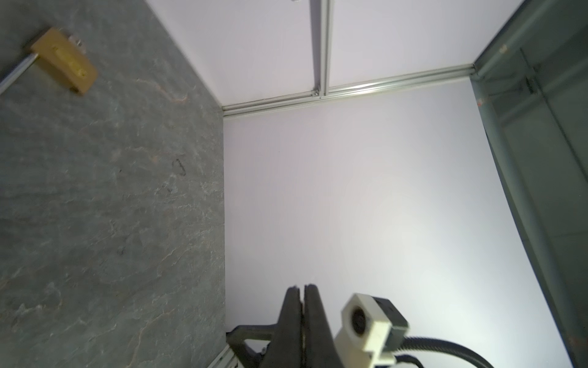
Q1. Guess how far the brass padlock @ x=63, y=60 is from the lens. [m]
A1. ~0.244 meters

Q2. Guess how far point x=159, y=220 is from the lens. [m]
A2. ~0.384 meters

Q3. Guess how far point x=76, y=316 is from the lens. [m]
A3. ~0.238 meters

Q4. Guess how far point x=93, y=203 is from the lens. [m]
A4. ~0.272 meters

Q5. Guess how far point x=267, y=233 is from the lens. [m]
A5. ~0.703 meters

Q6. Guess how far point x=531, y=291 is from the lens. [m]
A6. ~0.609 meters

